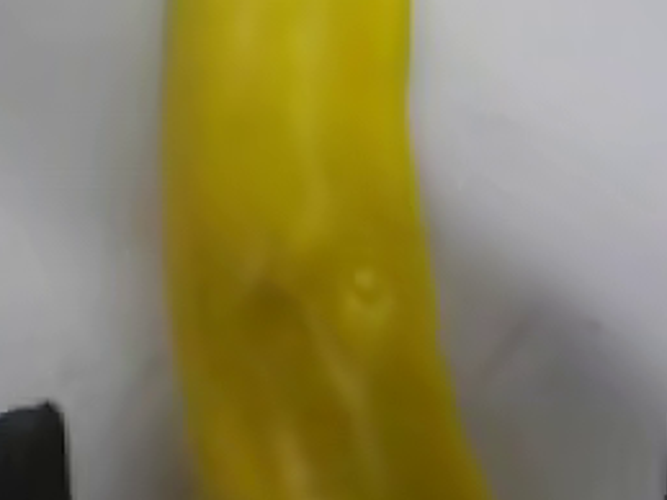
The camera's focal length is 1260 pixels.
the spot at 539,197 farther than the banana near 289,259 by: 1.6 inches
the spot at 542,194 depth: 7.4 inches
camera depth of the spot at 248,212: 5.9 inches
